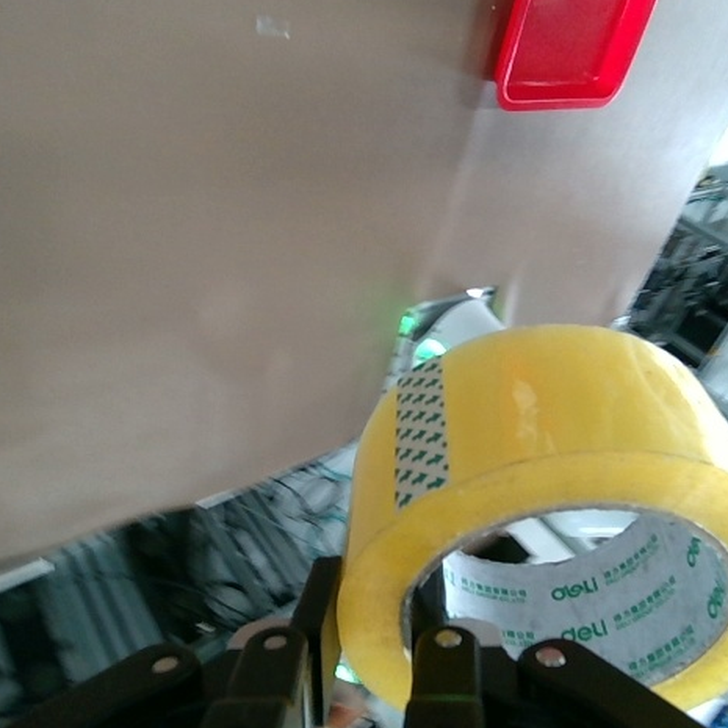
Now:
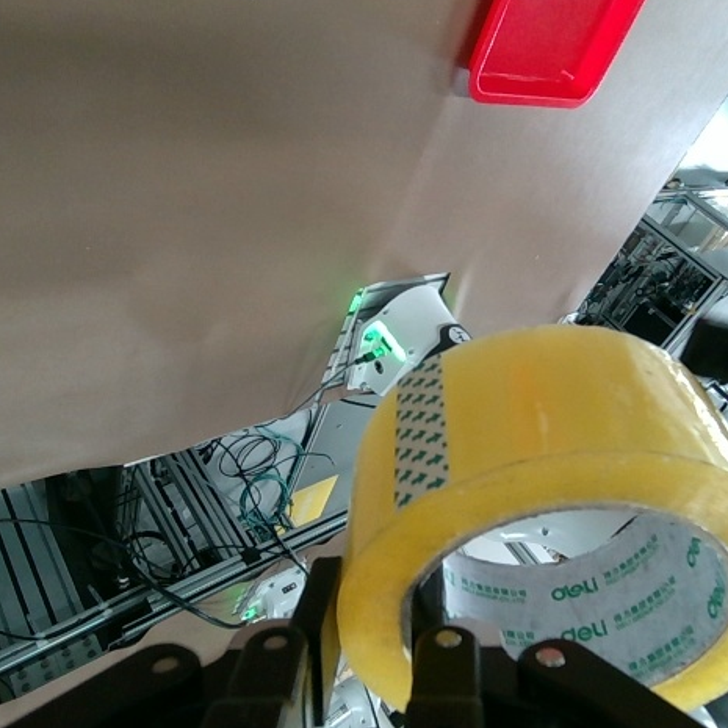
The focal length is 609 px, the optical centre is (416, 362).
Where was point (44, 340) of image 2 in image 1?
[119, 384]
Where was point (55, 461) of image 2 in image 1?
[136, 504]
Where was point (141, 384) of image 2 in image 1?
[210, 421]
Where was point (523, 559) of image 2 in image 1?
hidden
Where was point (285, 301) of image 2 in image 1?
[339, 327]
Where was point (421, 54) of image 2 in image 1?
[448, 71]
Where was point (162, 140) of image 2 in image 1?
[214, 179]
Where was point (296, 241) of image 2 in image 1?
[345, 267]
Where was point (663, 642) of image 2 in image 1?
moved
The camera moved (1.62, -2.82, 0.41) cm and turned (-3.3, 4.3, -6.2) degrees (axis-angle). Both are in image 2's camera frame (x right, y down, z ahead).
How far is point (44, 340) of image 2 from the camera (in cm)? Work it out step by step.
Match in image 1: (119, 384)
Lens distortion: small
Corrected for the turn = (119, 384) rotated by (3.3, -4.3, 6.2) degrees = (61, 313)
Parallax in y = 313 − 340 = -27 px
Pixels from centre = 313 − 362 = -49 px
Depth = (focal length × move down − pixels from centre × move ahead) / parallax = (609 × (-2.82) − (-49) × 0.41) / (-27) = (-1717.38 − (-20.09)) / (-27) = -1697.29 / (-27) = 62.9 cm
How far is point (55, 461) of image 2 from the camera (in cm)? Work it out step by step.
Match in image 1: (136, 504)
Lens distortion: small
Corrected for the turn = (136, 504) rotated by (3.3, -4.3, 6.2) degrees = (70, 438)
Parallax in y = 438 − 461 = -23 px
Pixels from centre = 438 − 362 = 76 px
Depth = (focal length × move down − pixels from centre × move ahead) / parallax = (609 × (-2.82) − 76 × 0.41) / (-23) = (-1717.38 − 31.16) / (-23) = -1748.54 / (-23) = 76.0 cm
